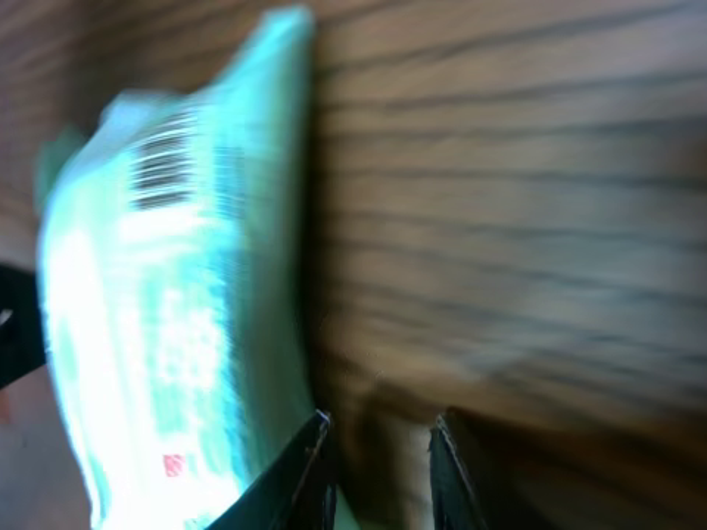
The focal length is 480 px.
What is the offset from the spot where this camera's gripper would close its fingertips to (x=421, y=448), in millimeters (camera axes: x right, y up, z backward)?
(9, -5, -6)

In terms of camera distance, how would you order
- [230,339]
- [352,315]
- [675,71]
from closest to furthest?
1. [675,71]
2. [230,339]
3. [352,315]

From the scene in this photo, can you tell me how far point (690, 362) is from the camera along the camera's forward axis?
69 mm

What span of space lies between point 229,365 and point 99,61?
0.130m

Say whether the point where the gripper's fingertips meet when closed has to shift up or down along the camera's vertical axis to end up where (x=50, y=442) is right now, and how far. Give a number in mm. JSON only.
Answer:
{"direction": "down", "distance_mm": 48}

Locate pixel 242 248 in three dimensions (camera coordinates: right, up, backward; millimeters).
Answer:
(-20, 3, -89)

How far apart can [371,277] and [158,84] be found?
0.092m

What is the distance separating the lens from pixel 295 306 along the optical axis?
0.119m

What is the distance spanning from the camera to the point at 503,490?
0.062 metres

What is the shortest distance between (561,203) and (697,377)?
1.32 inches

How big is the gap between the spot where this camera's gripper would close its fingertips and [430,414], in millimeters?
12

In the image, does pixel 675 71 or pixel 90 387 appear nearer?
pixel 675 71

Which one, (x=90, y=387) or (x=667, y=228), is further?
(x=90, y=387)

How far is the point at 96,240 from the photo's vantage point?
9.3cm

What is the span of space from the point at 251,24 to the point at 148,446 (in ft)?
0.318

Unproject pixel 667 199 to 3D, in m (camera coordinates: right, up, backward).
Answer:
(0.047, 0.010, -0.069)

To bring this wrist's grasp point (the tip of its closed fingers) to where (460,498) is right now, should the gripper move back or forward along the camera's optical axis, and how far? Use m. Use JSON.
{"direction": "back", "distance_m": 0.029}

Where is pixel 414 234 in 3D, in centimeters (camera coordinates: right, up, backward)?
(1.2, 0.6, -9.6)

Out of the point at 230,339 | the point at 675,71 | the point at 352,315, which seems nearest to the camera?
the point at 675,71

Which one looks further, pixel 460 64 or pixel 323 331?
pixel 323 331

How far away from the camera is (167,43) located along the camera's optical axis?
138mm

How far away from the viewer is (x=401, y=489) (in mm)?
106

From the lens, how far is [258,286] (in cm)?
9.1

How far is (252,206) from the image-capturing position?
0.297 feet

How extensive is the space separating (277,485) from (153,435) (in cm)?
3.7

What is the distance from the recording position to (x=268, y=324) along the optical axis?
0.093m

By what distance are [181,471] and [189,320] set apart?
2.8 cm
